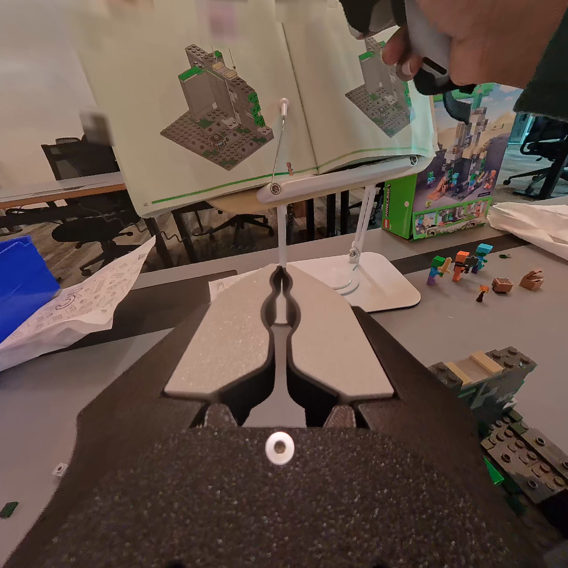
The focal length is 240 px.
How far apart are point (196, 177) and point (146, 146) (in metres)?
0.05

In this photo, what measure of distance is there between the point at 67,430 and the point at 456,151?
671mm

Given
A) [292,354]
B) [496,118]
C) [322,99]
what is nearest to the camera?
[292,354]

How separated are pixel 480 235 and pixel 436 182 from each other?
0.484 feet

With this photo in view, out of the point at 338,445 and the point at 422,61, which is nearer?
the point at 338,445

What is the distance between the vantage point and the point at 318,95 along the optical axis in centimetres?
25.3

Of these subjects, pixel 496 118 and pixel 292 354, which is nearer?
pixel 292 354

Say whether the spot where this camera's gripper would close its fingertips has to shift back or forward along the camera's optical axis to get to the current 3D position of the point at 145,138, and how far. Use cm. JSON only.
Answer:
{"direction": "forward", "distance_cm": 7.6}

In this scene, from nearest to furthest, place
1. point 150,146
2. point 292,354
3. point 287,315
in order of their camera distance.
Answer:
point 292,354 → point 287,315 → point 150,146

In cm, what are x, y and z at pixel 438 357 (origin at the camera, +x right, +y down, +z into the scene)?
(16.7, 8.0, 25.8)

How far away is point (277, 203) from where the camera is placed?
269mm

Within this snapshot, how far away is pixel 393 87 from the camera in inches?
10.97

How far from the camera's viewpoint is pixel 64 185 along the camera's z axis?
5.114 feet

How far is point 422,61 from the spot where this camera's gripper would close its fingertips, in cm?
20.0

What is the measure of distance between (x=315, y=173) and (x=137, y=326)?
32.8cm

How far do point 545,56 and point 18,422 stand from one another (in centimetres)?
50.1

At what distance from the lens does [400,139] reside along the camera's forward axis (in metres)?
0.28

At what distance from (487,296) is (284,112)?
1.149ft

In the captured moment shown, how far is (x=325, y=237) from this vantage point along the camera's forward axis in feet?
7.32

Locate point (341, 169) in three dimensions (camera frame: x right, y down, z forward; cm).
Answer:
(7.0, -13.9, 28.9)

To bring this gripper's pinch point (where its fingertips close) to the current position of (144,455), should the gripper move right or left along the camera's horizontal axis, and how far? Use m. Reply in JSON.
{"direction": "left", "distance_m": 0.026}

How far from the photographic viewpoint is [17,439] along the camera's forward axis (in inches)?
9.11

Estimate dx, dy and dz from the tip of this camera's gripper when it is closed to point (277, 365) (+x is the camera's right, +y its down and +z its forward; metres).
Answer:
(-0.007, 0.102, 0.128)

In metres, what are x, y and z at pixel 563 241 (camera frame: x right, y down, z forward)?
(0.453, -0.069, 0.387)

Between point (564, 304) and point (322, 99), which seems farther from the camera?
point (564, 304)

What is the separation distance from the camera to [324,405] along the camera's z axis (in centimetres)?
6.8

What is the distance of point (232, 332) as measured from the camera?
0.08 m
